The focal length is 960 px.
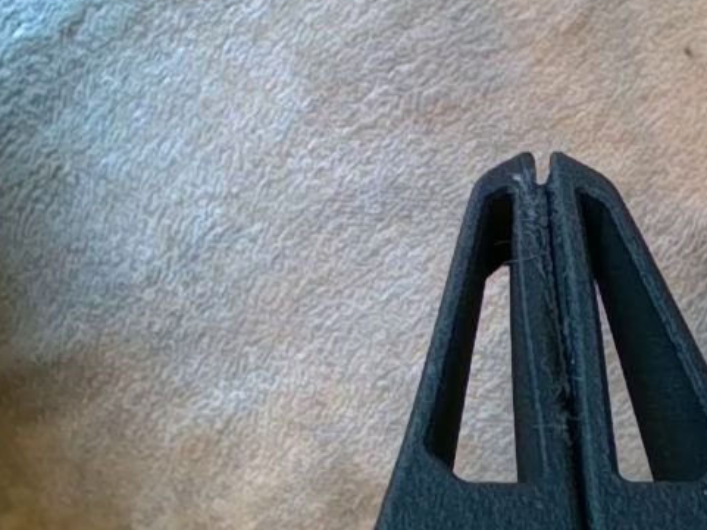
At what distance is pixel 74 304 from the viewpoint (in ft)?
2.155

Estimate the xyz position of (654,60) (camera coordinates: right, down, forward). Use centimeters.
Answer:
(19.7, -13.3, 61.0)

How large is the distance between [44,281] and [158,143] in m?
0.118

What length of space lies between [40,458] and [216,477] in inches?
4.65

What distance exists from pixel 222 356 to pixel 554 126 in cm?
26.5

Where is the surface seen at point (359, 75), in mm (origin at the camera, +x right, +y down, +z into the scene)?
(4, -123, 630)

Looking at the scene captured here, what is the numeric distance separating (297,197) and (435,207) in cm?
9.1

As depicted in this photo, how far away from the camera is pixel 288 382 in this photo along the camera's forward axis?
0.643m

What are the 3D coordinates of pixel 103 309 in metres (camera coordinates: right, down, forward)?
(-0.163, 0.029, 0.655)

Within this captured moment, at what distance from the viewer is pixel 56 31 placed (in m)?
0.650

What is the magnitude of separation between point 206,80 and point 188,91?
0.046 feet

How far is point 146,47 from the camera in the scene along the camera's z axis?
25.35 inches

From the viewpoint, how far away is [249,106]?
638 mm

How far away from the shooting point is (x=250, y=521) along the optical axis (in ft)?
2.133

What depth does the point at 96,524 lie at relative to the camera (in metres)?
0.663

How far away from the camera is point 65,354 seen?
2.163 feet

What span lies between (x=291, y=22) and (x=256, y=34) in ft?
0.080

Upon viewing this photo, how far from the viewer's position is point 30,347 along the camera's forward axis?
662 millimetres
